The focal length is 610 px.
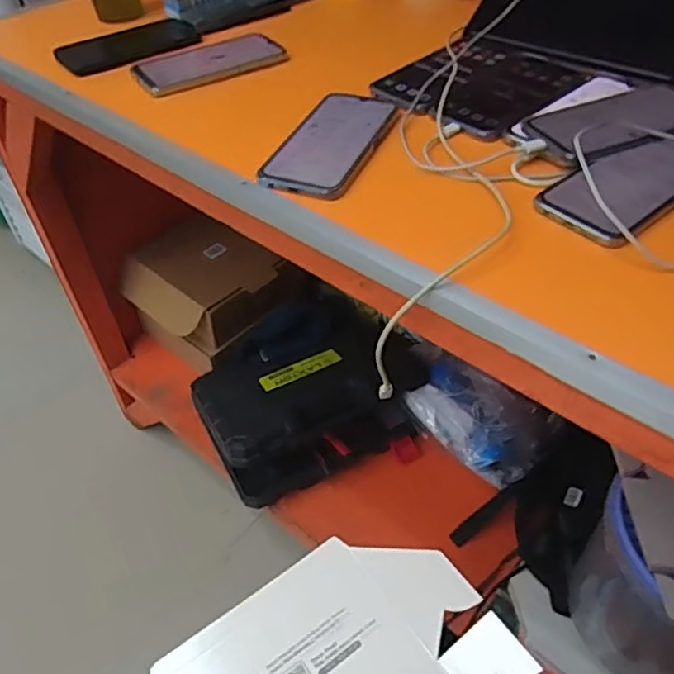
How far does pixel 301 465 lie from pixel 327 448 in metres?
0.058

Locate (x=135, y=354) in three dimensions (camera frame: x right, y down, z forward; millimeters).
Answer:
(-418, 37, 1278)

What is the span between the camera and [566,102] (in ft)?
1.990

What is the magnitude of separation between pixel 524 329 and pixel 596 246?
11.7cm

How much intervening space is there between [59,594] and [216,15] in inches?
43.07

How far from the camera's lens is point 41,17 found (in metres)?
0.896

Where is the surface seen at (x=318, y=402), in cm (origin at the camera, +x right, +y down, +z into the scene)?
(-3.3, 11.7, 109.2)

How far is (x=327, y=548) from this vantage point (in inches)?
19.94

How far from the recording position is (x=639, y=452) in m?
0.392

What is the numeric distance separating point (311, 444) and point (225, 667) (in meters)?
0.612

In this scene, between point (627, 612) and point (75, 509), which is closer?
point (627, 612)

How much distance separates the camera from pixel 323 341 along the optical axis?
1.132 metres

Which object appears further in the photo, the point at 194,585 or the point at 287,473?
the point at 194,585

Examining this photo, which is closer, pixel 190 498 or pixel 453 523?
pixel 453 523

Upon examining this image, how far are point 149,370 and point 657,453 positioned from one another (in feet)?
3.448

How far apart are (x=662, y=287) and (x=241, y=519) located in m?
0.938

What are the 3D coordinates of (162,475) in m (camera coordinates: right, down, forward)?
(-0.360, 0.285, 1.265)

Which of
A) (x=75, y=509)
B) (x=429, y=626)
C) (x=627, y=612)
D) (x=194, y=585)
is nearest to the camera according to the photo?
(x=429, y=626)

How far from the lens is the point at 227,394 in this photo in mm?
1079

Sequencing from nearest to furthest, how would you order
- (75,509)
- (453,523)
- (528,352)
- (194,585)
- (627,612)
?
(528,352), (627,612), (453,523), (194,585), (75,509)

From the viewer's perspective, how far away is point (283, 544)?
45.12 inches

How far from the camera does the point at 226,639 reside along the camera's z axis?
18.29 inches

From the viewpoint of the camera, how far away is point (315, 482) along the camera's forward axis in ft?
3.428
